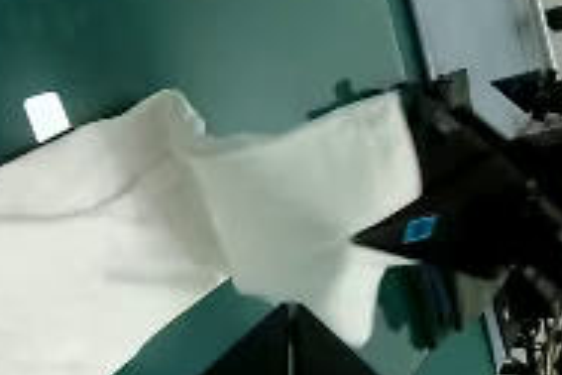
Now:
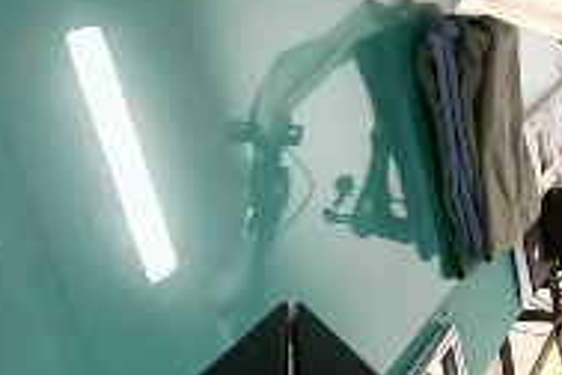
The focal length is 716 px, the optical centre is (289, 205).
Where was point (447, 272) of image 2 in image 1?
[418, 343]
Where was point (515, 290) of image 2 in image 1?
[488, 353]
